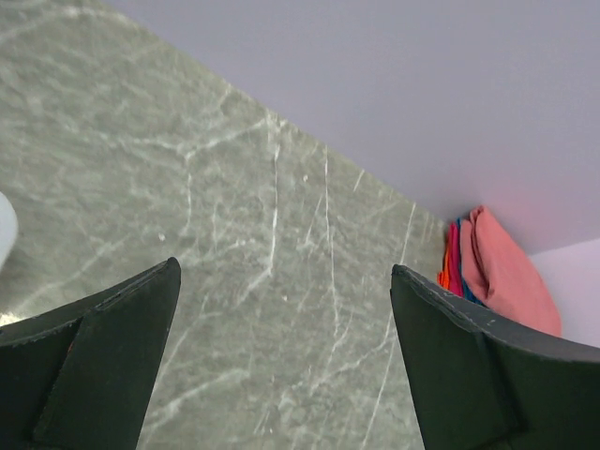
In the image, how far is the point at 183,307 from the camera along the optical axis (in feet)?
1.334

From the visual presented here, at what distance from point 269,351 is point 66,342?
1.303 ft

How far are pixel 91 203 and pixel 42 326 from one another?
1.132 feet

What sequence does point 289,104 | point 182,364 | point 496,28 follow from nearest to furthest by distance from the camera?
1. point 182,364
2. point 496,28
3. point 289,104

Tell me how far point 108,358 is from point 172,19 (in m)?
0.509

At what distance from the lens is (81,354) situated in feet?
0.274

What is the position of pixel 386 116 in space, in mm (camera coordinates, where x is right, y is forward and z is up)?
(139, 577, 174)

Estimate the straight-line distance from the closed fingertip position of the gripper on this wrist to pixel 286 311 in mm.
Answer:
350

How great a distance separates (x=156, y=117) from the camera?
0.462 meters

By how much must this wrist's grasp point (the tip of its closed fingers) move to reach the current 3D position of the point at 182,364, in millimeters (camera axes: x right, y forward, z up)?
(-117, 238, -127)

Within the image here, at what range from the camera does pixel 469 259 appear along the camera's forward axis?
69.8cm

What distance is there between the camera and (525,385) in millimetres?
60

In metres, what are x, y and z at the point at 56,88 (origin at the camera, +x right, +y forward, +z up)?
(-0.266, 0.399, 0.153)

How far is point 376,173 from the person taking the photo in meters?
0.701

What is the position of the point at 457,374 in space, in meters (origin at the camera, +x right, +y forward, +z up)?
(0.038, 0.086, -0.035)

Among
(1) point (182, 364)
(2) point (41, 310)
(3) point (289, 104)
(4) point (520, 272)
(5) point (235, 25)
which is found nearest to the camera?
(2) point (41, 310)

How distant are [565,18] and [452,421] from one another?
0.504 meters

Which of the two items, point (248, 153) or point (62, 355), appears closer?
point (62, 355)

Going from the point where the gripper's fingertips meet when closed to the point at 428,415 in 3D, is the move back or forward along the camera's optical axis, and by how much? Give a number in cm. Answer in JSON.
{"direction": "back", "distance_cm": 4.4}

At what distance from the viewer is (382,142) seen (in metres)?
0.628

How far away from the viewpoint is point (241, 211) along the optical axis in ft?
1.622

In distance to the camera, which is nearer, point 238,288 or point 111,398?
point 111,398

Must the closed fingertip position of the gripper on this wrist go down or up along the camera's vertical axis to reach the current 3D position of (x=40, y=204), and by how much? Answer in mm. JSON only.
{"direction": "up", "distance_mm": 40}

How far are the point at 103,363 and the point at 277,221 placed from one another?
0.436 metres

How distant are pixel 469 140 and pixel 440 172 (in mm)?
89

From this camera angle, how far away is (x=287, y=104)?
1.908ft

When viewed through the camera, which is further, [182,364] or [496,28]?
[496,28]
